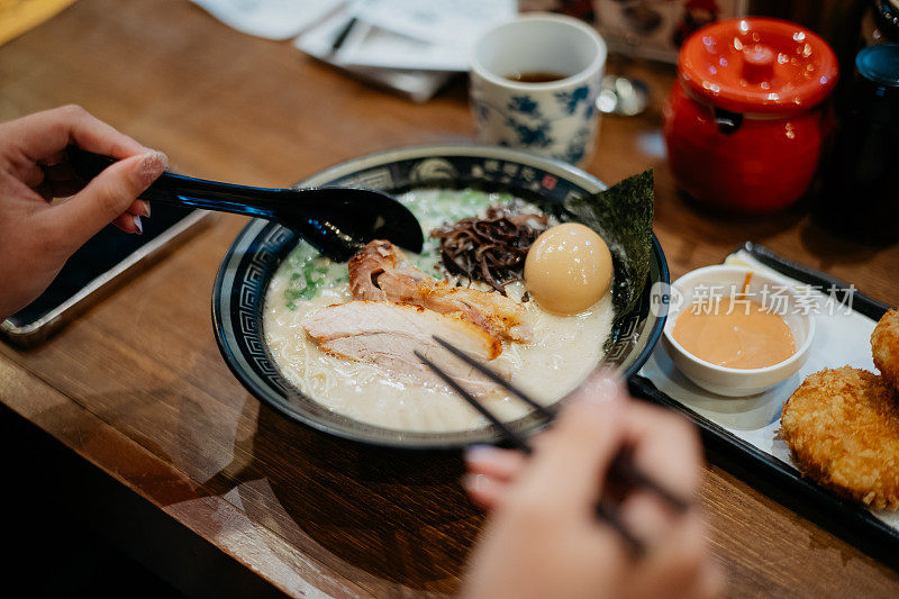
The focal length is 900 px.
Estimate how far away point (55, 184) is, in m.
0.434
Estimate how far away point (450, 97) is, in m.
0.594
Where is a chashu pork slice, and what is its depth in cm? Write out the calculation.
Pixel: (403, 338)
Edge pixels: (305, 318), (507, 370)
Size in pixels = sqrt((507 - 305)^2 + (370 - 318)^2) = 209 px
Actual size: about 9.4 cm
Depth = focal length * actual size / size in pixels = 900 * 9.4 / 209 = 40.5 cm
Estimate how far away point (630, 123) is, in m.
0.555
